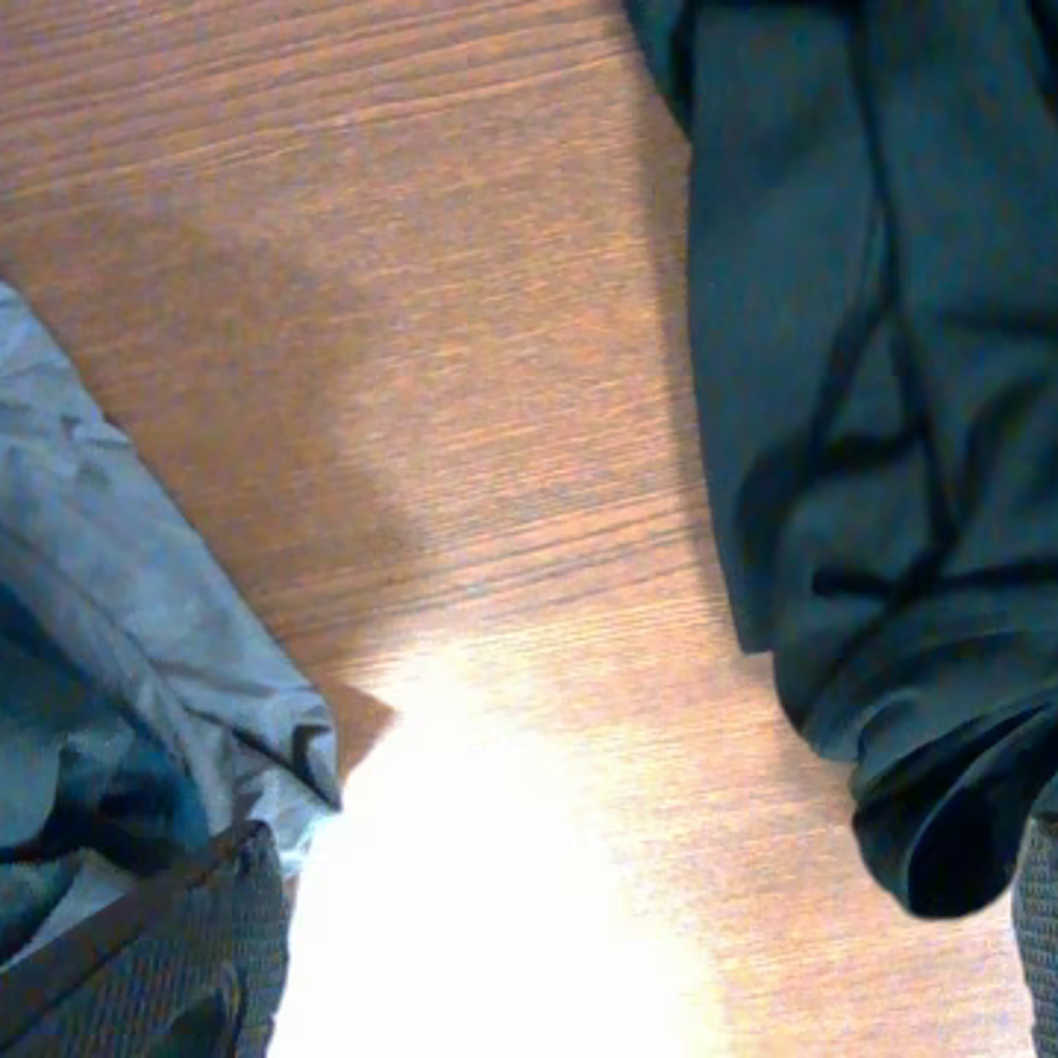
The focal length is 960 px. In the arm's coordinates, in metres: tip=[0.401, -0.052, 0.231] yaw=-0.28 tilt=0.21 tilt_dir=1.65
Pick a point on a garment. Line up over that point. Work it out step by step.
Garment: pixel (19, 706)
Spot straight below the gripper: (710, 458)
Error right in the image: about -0.181 m
Error up in the image: about -0.055 m
Image right, in the arm's axes = (cos(yaw), sin(yaw)) = (cos(-0.28), sin(-0.28)) = (0.961, -0.276)
Image up, in the arm's axes = (-sin(yaw), cos(yaw)) = (0.276, 0.961)
Move = error right * image right + error up * image up = -0.181 * (0.961, -0.276) + (-0.055) * (0.276, 0.961) = (-0.189, -0.003) m
Goal = tip + move = (0.401, -0.052) + (-0.189, -0.003) = (0.212, -0.055) m
Length of the move = sqrt((-0.189)^2 + (-0.003)^2) = 0.189 m
Lined up already (within 0.02 m)? 0.189 >= 0.02, so no
